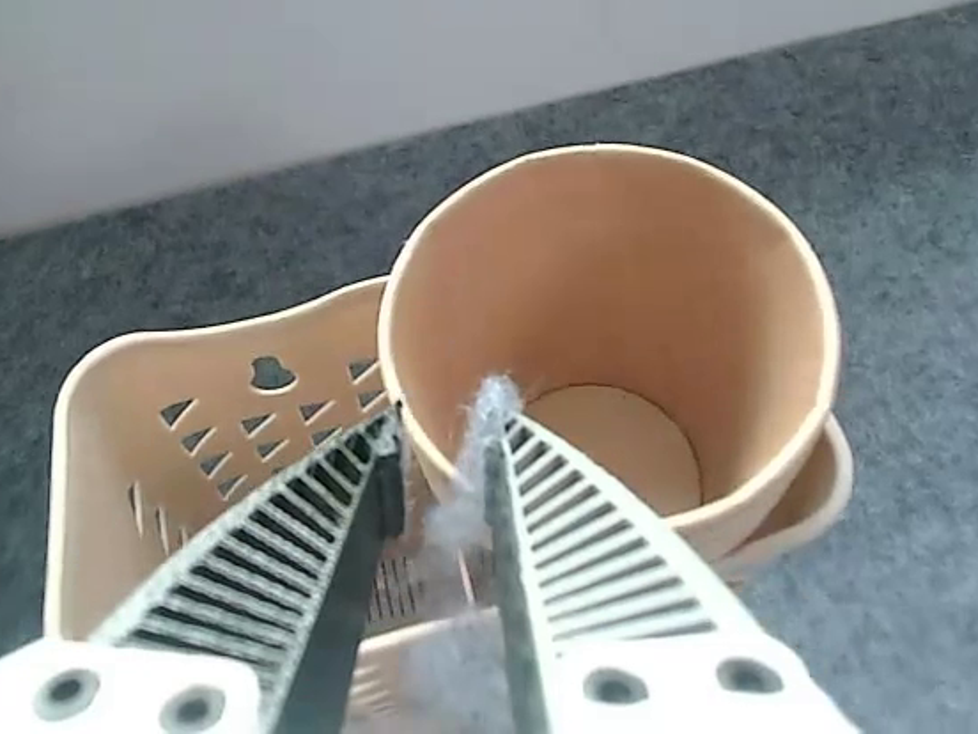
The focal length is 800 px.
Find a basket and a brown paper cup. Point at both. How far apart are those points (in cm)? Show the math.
Basket: pixel (172, 422), depth ≈ 20.0 cm
Brown paper cup: pixel (652, 307), depth ≈ 18.4 cm
Gap in the image plane ≈ 11.9 cm
Depth gap = 20.0 − 18.4 = 1.6 cm
Straight-line distance = √(gap in the image plane² + depth gap²) = √(11.9² + 1.6²) = 12.0 cm
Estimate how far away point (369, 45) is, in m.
0.39
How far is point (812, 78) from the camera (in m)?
0.43
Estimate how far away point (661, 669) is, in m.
0.07
